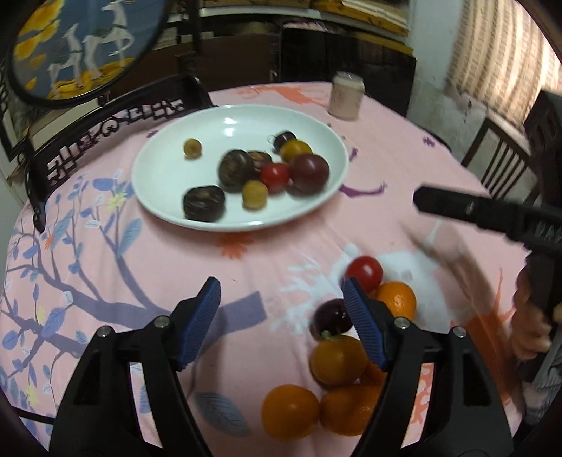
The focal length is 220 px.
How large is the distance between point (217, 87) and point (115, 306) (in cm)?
107.6

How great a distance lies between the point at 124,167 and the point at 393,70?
1.869 m

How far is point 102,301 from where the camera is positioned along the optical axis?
13.7 cm

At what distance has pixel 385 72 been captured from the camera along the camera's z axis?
130.0cm

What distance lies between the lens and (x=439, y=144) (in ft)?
1.131

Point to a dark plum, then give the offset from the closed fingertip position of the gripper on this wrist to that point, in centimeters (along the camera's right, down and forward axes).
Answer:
(332, 316), offset (3.4, 2.7, 0.1)

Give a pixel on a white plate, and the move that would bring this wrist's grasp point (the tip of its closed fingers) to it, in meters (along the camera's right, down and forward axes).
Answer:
[169, 197], offset (-0.120, -0.062, 0.079)

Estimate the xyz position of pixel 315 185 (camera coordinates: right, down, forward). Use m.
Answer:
(0.033, -0.036, 0.203)

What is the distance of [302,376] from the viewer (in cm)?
12.2

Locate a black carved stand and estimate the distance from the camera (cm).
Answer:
(190, 91), 33.3 cm

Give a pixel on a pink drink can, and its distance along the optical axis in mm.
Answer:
(346, 95), 344 mm

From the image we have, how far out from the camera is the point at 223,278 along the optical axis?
167mm

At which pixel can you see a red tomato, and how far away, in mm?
(364, 272), 152 mm

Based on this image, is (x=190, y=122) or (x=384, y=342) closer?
(x=384, y=342)

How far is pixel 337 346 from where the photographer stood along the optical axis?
0.369 feet

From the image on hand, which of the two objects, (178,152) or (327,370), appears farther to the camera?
(178,152)

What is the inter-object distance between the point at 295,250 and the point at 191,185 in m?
0.138

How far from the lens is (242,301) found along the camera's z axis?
0.156 m

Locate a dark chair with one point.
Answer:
[499, 158]

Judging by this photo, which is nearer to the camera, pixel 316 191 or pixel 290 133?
pixel 316 191

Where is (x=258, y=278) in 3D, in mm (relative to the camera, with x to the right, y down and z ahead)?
(-18, 45, 170)

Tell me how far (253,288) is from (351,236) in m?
0.106

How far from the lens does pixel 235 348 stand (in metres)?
0.133
